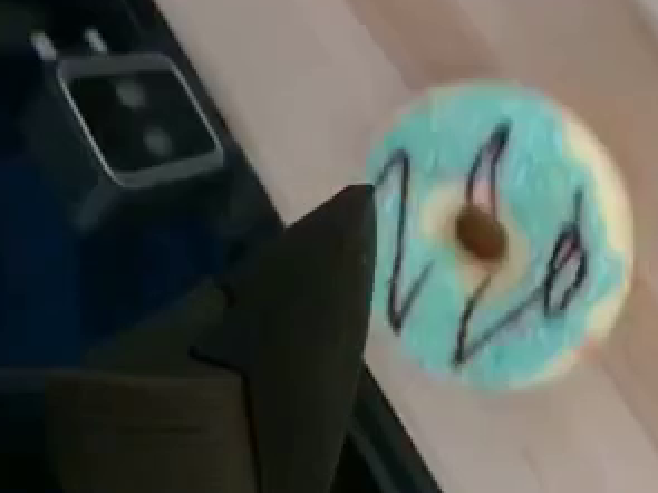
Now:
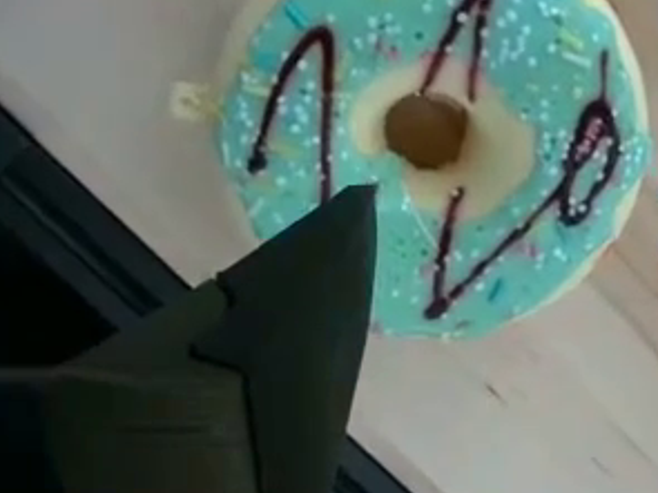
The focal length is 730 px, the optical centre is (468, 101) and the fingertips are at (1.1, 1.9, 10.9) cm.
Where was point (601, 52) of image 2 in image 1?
[576, 189]
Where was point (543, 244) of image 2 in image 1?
[531, 326]
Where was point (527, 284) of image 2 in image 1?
[520, 356]
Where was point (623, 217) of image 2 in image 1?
[595, 319]
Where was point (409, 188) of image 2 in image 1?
[457, 269]
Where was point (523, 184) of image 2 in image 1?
[522, 277]
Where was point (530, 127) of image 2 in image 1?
[527, 237]
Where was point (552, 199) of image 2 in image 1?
[538, 293]
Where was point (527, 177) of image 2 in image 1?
[525, 273]
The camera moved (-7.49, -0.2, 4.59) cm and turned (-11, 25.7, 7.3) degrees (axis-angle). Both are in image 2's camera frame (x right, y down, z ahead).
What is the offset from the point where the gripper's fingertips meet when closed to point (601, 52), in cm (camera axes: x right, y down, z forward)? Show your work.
Match in image 1: (576, 189)
Lens distortion: small
With the camera's turn undone = (576, 189) rotated by (11, -25.7, -7.3) degrees = (242, 54)
Shift in x = 242 - 601 = -359 px
Pixels from centre = 242 - 468 = -226 px
Depth = (focal length * move right - pixels from centre * move ahead) / shift = (730 * (-7.49) - (-226) * 4.59) / (-359) = (-5467.7 - (-1037.34)) / (-359) = -4430.36 / (-359) = 12.3 cm
Right of the camera = (x - centre x) * depth / focal length = (601 - 468) * 12.3 / 730 = 2.2 cm
Down from the camera = (y - centre y) * depth / focal length = (52 - 101) * 12.3 / 730 = -0.8 cm
From the fingertips = (right, down, depth) - fingertips = (2.2, -0.8, 12.3) - (1.1, 1.9, 10.9) = (1.1, -2.7, 1.4) cm
Between the fingers? no
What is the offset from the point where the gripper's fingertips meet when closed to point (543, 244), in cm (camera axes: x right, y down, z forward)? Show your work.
Match in image 1: (531, 326)
Lens distortion: small
With the camera's turn undone = (531, 326) rotated by (11, -25.7, -7.3) degrees = (216, 197)
Shift in x = 216 - 543 = -327 px
Pixels from centre = 216 - 468 = -252 px
Depth = (focal length * move right - pixels from centre * move ahead) / shift = (730 * (-7.49) - (-252) * 4.59) / (-327) = (-5467.7 - (-1156.68)) / (-327) = -4311.02 / (-327) = 13.2 cm
Right of the camera = (x - centre x) * depth / focal length = (543 - 468) * 13.2 / 730 = 1.4 cm
Down from the camera = (y - centre y) * depth / focal length = (244 - 101) * 13.2 / 730 = 2.6 cm
From the fingertips = (right, down, depth) - fingertips = (1.4, 2.6, 13.2) - (1.1, 1.9, 10.9) = (0.3, 0.7, 2.3) cm
Between the fingers? no
